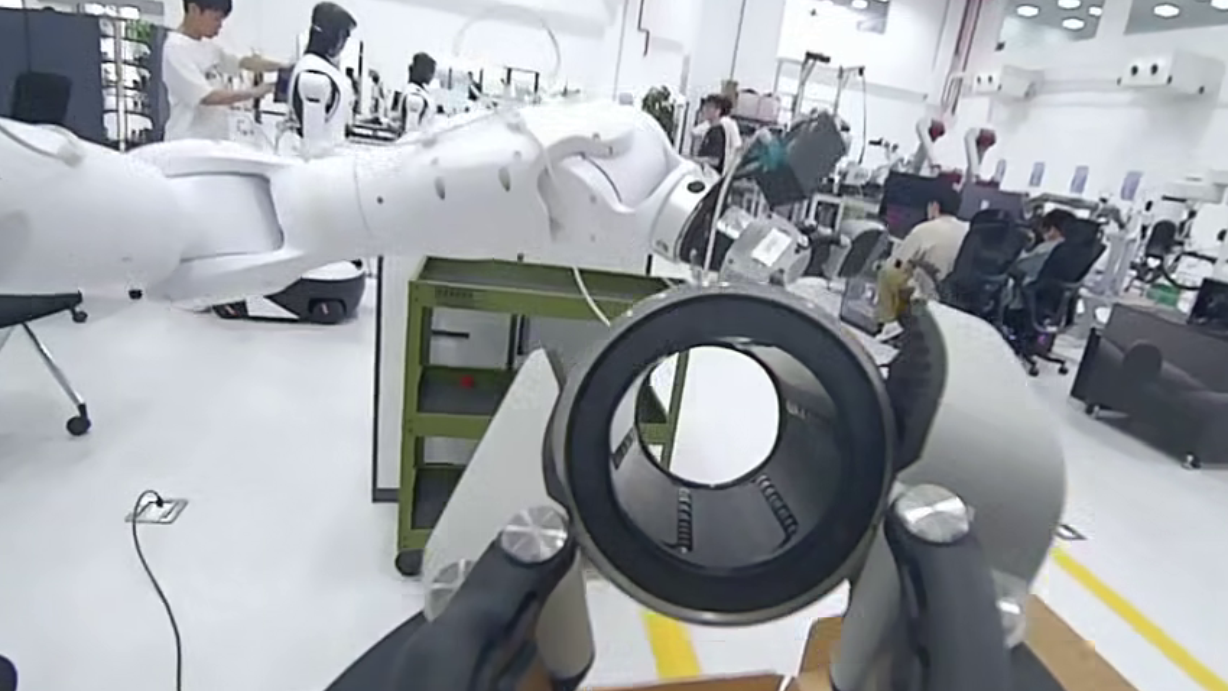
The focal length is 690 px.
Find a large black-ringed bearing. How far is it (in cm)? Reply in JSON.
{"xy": [684, 574], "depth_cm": 10.4}
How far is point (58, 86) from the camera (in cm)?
336.3
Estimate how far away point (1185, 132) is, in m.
5.204
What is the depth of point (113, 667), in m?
1.297
